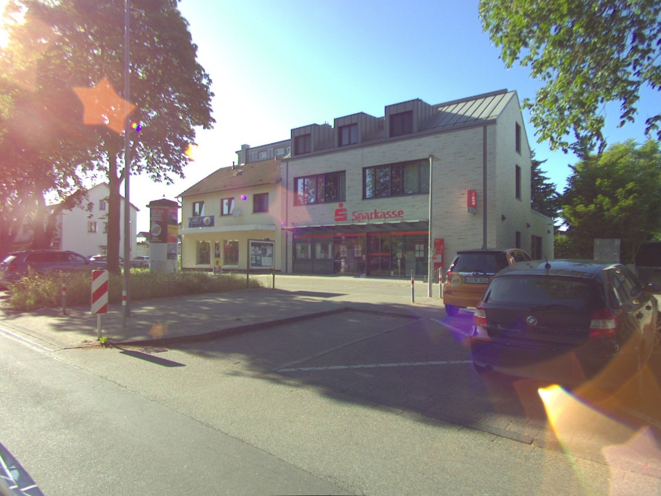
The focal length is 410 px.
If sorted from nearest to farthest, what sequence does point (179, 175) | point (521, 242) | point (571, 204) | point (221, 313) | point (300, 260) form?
point (221, 313)
point (179, 175)
point (571, 204)
point (521, 242)
point (300, 260)

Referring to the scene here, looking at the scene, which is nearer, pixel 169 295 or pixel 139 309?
pixel 139 309

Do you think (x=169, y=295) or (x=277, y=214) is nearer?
(x=169, y=295)

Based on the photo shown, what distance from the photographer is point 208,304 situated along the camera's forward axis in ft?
42.0

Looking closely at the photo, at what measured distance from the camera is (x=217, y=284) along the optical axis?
1615cm

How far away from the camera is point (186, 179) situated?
55.0 ft

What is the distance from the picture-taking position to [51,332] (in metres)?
8.41

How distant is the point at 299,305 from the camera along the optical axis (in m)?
12.4

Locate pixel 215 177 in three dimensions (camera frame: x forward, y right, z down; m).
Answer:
(35.78, -10.08, -5.94)

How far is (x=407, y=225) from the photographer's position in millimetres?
21776

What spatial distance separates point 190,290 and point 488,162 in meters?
14.5

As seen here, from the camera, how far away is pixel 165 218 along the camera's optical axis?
20.1 m

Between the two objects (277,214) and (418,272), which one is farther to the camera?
(277,214)

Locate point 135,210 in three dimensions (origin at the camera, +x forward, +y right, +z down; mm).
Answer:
(55178, -26356, -4911)

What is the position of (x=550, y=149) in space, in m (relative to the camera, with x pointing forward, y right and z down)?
(10.03, 5.30, -2.32)

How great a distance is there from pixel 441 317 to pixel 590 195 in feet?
39.0

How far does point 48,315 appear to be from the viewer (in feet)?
35.3

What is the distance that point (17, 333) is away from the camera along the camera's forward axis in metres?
8.34

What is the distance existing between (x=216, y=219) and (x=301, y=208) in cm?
850

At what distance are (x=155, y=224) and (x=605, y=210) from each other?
19940 mm

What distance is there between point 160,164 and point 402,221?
40.5 feet

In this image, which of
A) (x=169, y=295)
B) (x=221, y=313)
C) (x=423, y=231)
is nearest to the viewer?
(x=221, y=313)

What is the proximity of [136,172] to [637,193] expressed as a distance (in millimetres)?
20861
